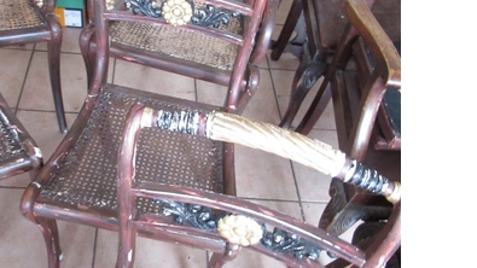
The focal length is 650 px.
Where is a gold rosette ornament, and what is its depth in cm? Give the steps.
Location: (239, 229)
Edges: (217, 225), (262, 236)
Size in the image = sqrt((262 - 217)^2 + (236 - 225)^2) = 46 px
Real size: about 6.7 cm
Distance from the camera = focal length * real size / size in the image = 650 * 6.7 / 46 = 94.7 cm
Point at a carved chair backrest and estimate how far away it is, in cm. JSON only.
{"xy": [254, 217], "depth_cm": 92.8}
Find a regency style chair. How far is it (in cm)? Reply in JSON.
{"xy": [109, 105], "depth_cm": 139.1}
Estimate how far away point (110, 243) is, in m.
1.583
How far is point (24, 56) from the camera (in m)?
2.045
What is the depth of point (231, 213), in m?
0.943
